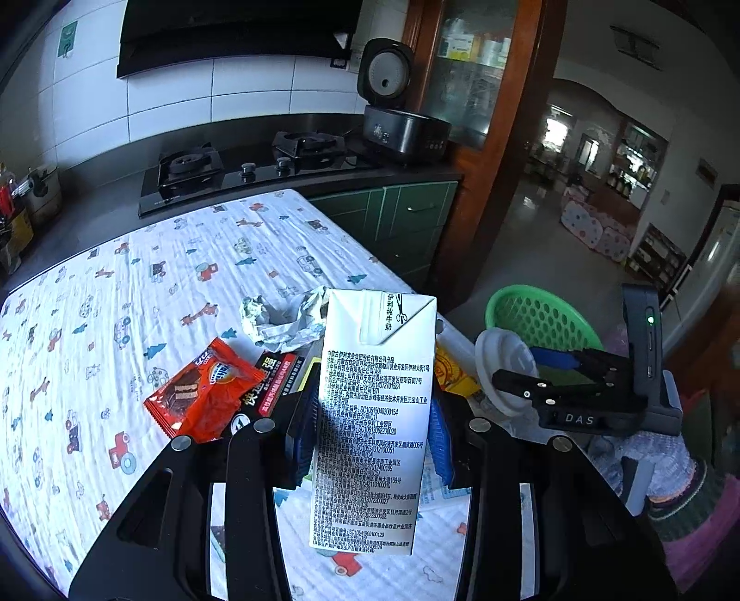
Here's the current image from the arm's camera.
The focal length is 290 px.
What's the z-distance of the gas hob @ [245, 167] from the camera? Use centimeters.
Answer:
65.7 cm
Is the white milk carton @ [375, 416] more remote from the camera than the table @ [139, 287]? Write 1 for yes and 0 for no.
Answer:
0
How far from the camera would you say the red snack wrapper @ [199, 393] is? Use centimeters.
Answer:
20.8 cm
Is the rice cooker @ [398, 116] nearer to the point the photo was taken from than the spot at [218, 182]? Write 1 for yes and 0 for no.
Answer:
0
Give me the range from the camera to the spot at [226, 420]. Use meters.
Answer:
0.199 m
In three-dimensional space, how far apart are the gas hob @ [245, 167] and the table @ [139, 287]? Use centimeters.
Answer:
48.2 cm
